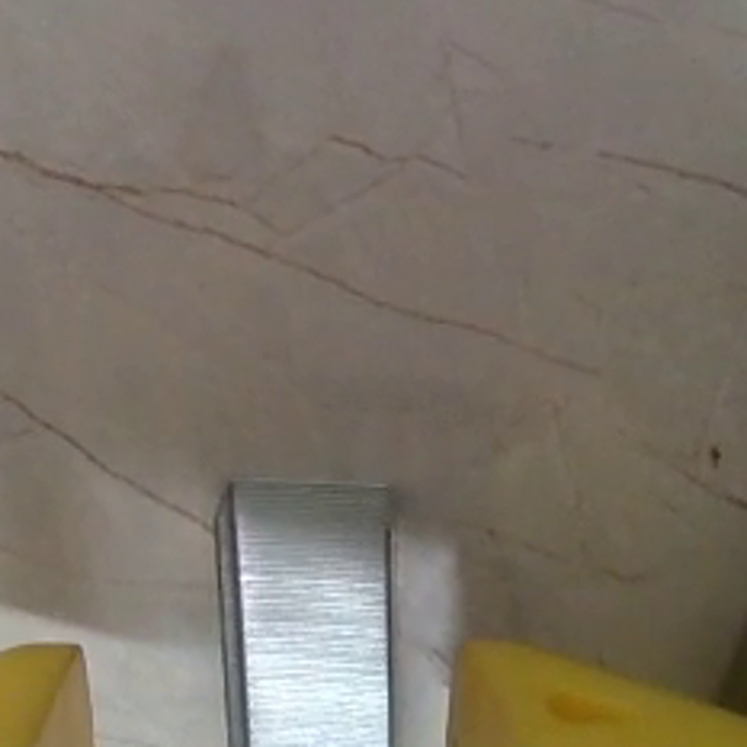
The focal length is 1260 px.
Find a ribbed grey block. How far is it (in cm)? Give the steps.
Location: (306, 549)
Edges: (226, 644), (389, 644)
Size in the image = 389 - 226 = 163 px
Physical size ~ 1.3 cm
Distance from the camera = focal length * physical size / size in the image = 1260 * 1.3 / 163 = 10.0 cm
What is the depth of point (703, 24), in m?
0.078
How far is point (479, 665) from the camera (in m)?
0.084
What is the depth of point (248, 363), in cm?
9.1
